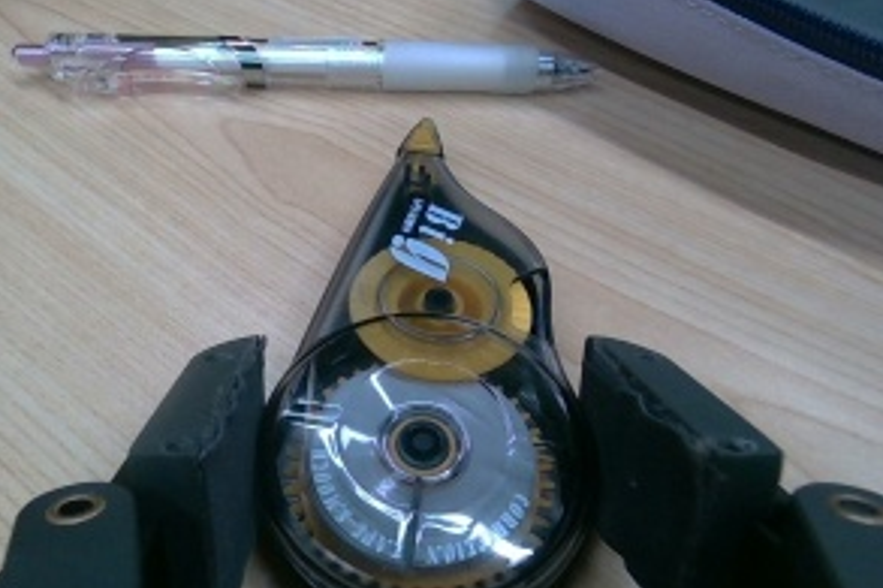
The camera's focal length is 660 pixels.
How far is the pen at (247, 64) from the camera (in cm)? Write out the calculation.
Real size ≈ 14.5 cm
Edge pixels: (22, 64), (589, 64)
Size in pixels = 589 − 22 = 567 px
Distance from the camera = focal length × real size ÷ size in pixels = 660 × 14.5 ÷ 567 = 16.9 cm
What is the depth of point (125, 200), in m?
0.145
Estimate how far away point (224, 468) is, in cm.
7.1
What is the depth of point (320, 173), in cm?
15.0
